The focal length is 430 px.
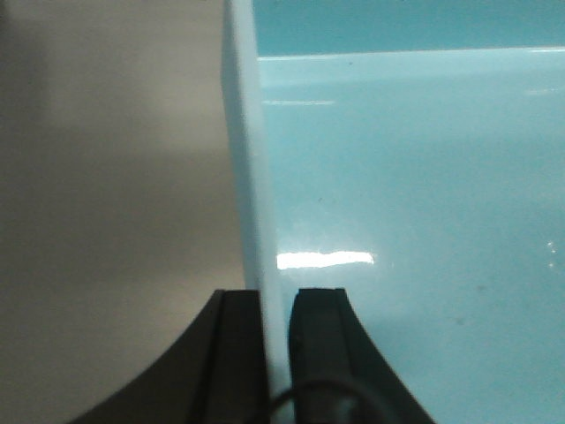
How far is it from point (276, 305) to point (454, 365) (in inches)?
4.65

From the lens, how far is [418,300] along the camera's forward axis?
17.0 centimetres

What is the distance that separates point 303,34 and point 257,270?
0.112 metres

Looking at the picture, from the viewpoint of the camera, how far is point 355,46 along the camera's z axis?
0.194m

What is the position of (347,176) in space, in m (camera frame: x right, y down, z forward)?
(0.031, -0.007, 0.180)

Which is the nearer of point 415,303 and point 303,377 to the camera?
point 303,377

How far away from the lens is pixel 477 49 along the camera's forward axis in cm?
21.8

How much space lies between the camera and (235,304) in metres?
0.097

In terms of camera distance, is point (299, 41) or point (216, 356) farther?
point (299, 41)

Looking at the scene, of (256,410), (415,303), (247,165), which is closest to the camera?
(256,410)

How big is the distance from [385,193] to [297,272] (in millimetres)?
50

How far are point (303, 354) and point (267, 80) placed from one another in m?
0.138

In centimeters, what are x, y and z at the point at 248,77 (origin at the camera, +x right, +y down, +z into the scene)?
(-0.6, -2.8, 10.7)

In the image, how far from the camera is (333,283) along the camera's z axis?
0.560ft

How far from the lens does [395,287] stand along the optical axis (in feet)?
0.561

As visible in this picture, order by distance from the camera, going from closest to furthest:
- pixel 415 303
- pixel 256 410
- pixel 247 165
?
1. pixel 256 410
2. pixel 247 165
3. pixel 415 303

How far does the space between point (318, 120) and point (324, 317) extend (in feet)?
0.369

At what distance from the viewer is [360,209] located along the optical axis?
0.582 ft

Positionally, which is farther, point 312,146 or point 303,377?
point 312,146

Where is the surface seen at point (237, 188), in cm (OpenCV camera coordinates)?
(-3.8, -0.5, 49.3)

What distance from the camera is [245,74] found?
0.108m

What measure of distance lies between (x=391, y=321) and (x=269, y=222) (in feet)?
0.284

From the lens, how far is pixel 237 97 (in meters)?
0.132
